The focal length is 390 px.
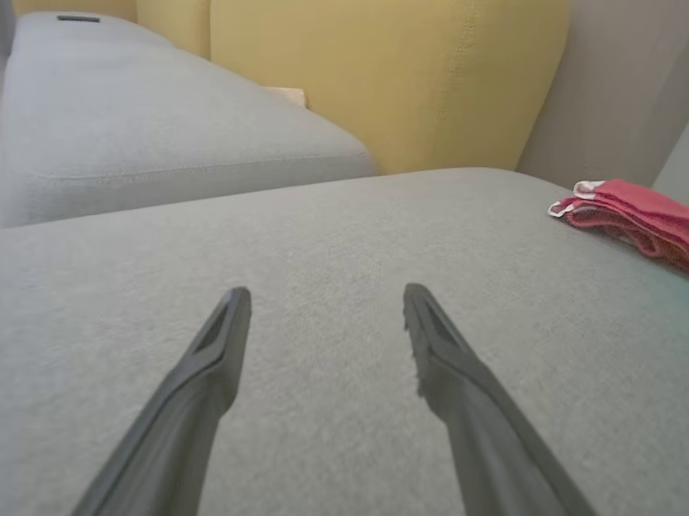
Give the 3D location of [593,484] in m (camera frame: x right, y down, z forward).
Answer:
(0.108, 0.098, 0.166)

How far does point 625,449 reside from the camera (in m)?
0.185

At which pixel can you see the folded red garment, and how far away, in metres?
(627, 215), 0.367 metres

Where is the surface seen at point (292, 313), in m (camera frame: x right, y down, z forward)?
(-0.029, 0.031, 0.214)

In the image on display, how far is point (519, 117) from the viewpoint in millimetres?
757

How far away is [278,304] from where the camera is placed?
219 mm

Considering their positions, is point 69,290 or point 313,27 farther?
point 313,27

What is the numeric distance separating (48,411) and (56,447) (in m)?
0.017

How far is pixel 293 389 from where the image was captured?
17.3cm

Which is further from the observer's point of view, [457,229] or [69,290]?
[457,229]

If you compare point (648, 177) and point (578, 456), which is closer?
point (578, 456)

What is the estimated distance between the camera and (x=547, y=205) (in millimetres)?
459

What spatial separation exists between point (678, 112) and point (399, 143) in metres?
0.548

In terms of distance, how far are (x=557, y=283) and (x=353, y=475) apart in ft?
0.753

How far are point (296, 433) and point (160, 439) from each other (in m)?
0.105

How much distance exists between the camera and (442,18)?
2.018 feet

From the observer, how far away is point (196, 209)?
32.1 cm

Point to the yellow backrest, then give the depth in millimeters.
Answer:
[389,56], 708 millimeters

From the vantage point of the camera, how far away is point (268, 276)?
24.1 centimetres
